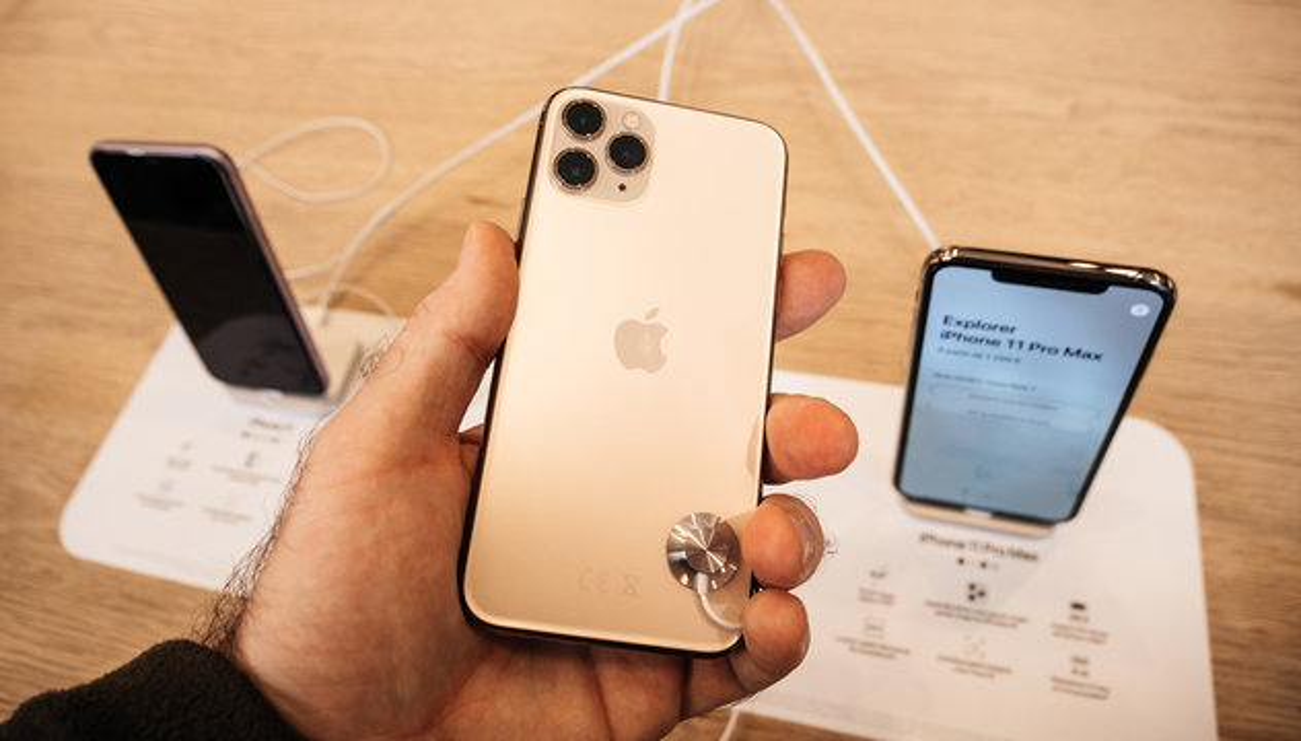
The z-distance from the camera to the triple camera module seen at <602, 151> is 29.8 centimetres.
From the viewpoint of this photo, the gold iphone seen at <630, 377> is 28.1 centimetres away.
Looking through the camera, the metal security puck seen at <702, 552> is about 26.2 centimetres away.
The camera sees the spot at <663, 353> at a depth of 28.3 centimetres.
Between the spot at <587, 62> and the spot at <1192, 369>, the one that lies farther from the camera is the spot at <587, 62>.
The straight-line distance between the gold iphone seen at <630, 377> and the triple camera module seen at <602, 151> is 7.3 centimetres.
